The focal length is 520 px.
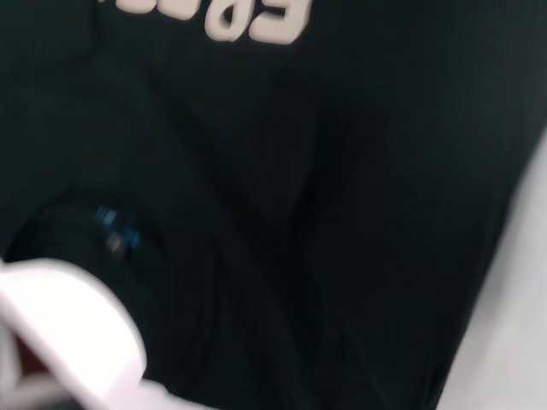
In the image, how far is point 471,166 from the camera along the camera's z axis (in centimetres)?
22.7

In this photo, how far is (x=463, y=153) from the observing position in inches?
8.99

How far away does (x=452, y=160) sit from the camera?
23.0 cm

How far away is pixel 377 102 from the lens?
0.794 feet

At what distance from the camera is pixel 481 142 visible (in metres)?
0.226

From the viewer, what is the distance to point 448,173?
9.05 inches

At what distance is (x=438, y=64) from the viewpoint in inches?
9.26

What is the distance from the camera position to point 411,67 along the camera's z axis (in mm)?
239

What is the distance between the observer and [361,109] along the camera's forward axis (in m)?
0.244
